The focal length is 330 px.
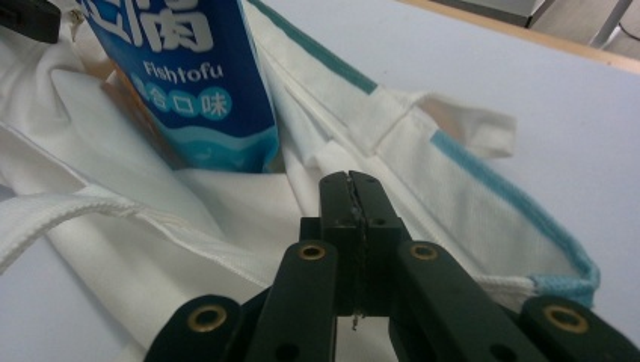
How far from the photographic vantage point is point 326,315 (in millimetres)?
55

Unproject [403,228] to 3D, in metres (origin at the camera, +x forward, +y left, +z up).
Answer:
(0.083, -0.021, -0.012)

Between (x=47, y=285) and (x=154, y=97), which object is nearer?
(x=154, y=97)

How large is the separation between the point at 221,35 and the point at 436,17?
1.078 feet

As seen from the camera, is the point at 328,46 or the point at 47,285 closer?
the point at 47,285

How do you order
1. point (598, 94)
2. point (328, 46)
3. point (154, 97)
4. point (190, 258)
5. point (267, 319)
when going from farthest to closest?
point (328, 46)
point (598, 94)
point (190, 258)
point (154, 97)
point (267, 319)

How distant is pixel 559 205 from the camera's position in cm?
21.8

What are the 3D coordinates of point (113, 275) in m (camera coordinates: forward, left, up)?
(0.194, 0.122, -0.056)

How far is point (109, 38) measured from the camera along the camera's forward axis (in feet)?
0.482

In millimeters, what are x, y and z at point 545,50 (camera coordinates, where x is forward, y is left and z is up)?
(323, -225, 129)

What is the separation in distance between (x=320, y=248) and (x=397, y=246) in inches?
0.69

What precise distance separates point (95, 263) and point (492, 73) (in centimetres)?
35.4

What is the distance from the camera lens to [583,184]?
22.6cm

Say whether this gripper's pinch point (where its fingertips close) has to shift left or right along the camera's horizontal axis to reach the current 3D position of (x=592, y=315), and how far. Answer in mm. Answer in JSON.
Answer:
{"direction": "right", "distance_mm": 38}

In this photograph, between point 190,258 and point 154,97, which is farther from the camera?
point 190,258

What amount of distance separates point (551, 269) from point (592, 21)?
187.1 centimetres

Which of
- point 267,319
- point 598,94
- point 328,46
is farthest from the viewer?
point 328,46

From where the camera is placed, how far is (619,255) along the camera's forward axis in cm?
19.5

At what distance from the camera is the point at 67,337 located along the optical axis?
0.629 feet

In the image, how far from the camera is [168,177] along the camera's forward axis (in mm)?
198

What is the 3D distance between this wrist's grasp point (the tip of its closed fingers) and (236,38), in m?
0.084

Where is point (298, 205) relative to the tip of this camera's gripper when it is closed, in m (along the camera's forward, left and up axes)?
(0.080, 0.021, -0.008)

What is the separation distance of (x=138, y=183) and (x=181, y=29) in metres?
0.101

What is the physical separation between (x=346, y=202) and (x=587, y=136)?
10.18 inches

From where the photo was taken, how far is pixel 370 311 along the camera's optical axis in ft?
0.268

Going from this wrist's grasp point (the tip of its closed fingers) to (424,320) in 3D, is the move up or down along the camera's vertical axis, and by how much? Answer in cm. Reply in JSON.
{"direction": "down", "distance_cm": 1.8}

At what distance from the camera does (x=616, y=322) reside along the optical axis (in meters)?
0.174
